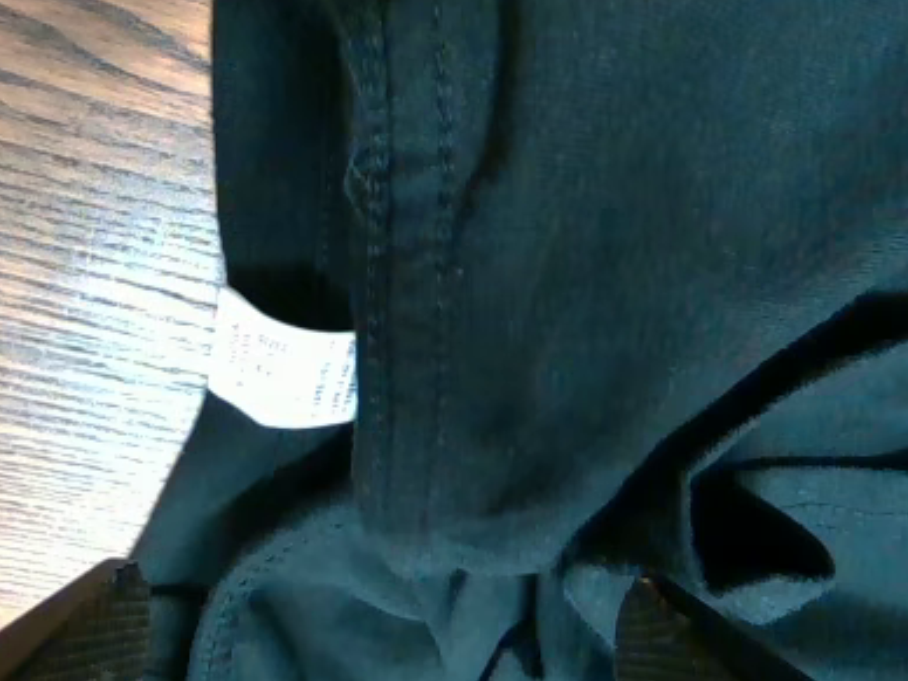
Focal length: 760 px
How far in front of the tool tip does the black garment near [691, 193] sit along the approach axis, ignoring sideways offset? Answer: About 37 millimetres
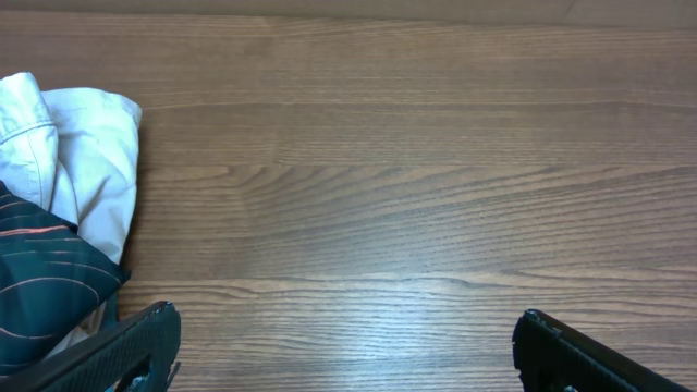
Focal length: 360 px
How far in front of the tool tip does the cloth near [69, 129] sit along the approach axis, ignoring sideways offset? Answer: About 239 millimetres
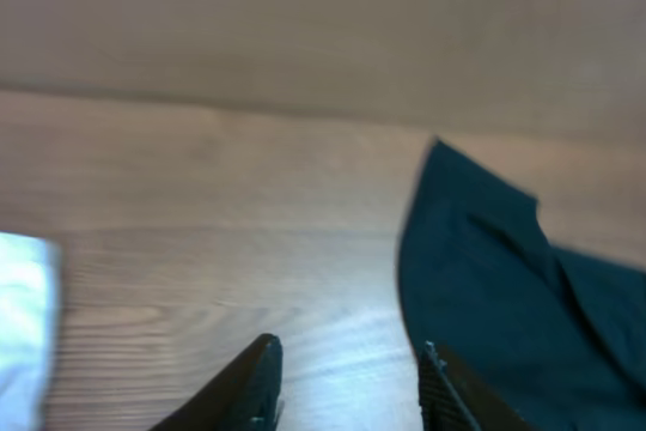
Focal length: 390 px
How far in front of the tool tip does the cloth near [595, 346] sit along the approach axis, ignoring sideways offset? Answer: About 247 millimetres
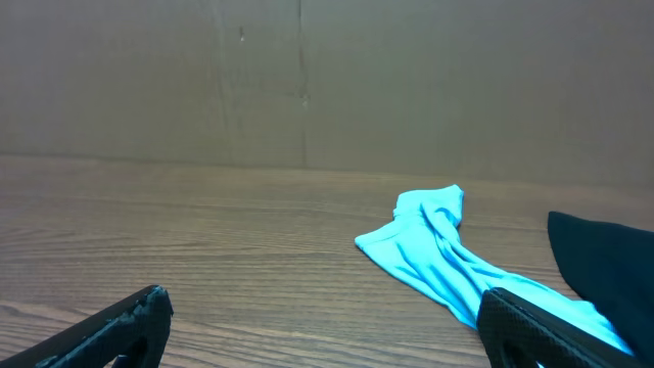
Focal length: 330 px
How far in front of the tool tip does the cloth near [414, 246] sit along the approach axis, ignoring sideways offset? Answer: About 250 millimetres
